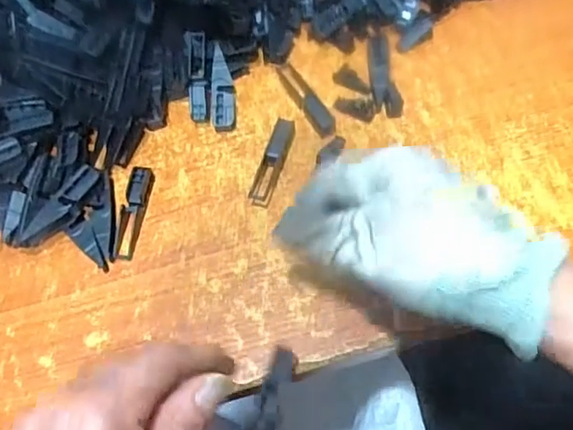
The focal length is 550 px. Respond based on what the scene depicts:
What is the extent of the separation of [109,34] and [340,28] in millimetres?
179

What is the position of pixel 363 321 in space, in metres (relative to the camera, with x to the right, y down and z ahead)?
(0.047, 0.065, 0.338)

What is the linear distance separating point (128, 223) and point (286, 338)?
133 mm

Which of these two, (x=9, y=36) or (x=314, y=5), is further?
(x=314, y=5)

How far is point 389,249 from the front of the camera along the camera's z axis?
0.255m

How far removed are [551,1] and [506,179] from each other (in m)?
0.179

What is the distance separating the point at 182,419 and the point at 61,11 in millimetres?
311

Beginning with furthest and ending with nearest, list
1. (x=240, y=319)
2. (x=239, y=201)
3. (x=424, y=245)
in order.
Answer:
(x=239, y=201) > (x=240, y=319) > (x=424, y=245)

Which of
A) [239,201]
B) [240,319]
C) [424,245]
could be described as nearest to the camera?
[424,245]

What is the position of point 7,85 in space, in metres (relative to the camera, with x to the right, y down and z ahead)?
(-0.197, -0.091, 0.387)

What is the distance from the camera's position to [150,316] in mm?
347

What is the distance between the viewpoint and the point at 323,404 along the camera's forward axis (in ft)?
2.293

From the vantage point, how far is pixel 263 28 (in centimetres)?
42.5

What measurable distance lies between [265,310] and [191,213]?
0.287ft

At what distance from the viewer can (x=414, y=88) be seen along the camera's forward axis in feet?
1.361

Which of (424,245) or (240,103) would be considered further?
(240,103)

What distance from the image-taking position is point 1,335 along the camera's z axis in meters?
0.348

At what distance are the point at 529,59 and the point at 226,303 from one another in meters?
0.295

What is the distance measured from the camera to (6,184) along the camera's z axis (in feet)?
1.232

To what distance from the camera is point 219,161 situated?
39.7 centimetres

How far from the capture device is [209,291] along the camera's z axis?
35.1 cm

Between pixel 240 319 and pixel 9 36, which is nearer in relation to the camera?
pixel 240 319

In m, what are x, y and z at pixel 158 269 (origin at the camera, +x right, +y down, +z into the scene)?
(-0.084, 0.036, 0.362)
